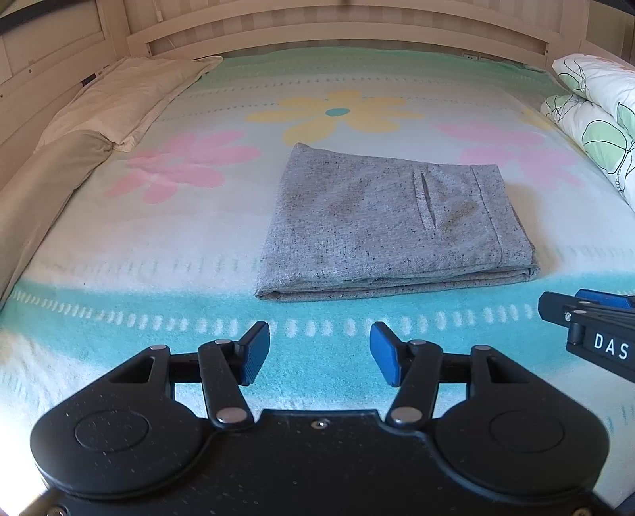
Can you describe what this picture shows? A black gripper with blue-tipped fingers faces a folded grey garment on a bed with a white and turquoise floral cover, with pillows at the sides and a light slatted frame behind.
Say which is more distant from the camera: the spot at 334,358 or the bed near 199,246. bed near 199,246
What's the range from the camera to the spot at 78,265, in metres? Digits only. 0.333
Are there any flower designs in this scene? Yes, pink and yellow ones.
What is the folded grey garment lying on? A bed with a patterned cover.
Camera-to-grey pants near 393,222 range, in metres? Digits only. 0.311
